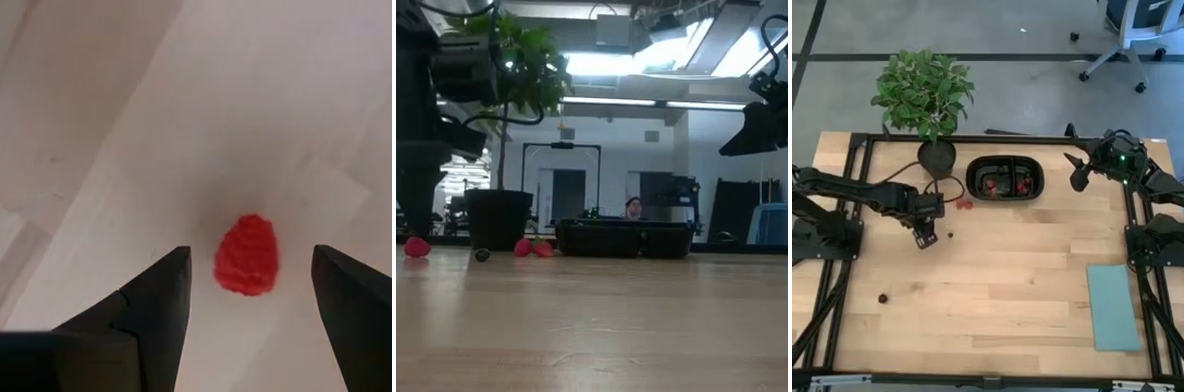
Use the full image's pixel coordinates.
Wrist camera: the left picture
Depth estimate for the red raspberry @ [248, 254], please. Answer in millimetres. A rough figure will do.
120 millimetres
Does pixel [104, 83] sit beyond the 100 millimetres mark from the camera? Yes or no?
Yes
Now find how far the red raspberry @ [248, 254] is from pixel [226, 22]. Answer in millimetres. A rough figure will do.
83 millimetres
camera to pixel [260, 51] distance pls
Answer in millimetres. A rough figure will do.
126 millimetres
